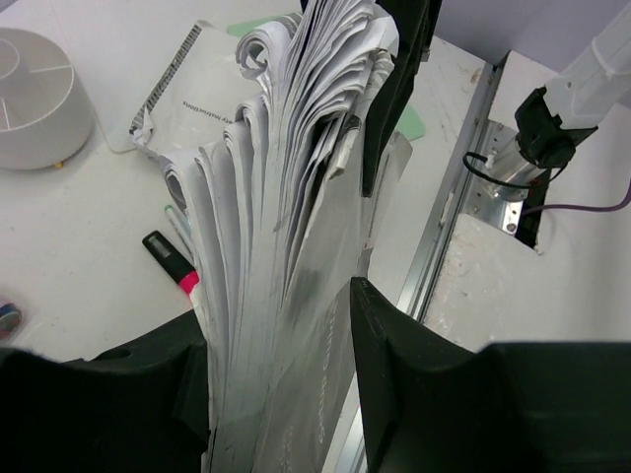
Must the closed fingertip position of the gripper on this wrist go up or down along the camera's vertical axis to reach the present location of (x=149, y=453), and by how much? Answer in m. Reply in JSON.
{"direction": "down", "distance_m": 0.021}

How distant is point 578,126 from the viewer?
17.60 inches

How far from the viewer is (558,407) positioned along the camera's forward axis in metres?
0.031

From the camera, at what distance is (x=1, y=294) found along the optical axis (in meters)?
0.416

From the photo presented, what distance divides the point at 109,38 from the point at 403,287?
0.566 meters

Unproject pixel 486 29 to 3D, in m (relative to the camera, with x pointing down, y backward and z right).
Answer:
(-0.397, -0.713, 0.315)

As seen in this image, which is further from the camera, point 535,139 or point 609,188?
point 609,188

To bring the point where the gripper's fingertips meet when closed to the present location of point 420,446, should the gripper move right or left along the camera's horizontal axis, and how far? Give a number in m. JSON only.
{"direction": "right", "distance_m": 0.023}

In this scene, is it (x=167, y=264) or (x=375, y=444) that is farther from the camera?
(x=167, y=264)

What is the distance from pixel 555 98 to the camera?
1.486ft

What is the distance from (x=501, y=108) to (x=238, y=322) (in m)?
0.702

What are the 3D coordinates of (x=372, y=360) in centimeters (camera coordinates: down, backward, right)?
(3.1, -10.0, 1.4)

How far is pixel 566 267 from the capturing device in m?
0.567

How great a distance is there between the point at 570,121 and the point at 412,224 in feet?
0.732

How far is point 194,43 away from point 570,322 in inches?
27.21

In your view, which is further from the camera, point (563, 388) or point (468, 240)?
point (468, 240)

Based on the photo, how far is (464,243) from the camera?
54.5 cm

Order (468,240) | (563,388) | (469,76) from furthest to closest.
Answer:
(469,76)
(468,240)
(563,388)

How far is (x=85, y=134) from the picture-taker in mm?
482

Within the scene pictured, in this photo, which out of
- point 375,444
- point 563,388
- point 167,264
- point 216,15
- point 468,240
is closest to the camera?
point 563,388

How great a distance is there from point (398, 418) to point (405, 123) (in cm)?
60.7

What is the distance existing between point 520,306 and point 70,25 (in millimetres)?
769

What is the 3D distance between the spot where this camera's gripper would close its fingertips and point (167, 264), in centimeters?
34.6

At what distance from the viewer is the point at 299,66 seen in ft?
0.373

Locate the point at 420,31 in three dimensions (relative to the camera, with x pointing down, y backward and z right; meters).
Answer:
(-0.096, -0.174, 0.047)

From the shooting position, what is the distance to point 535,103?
0.481 m

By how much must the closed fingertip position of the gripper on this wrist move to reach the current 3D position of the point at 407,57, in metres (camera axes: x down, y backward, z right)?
(-0.102, -0.029, 0.047)
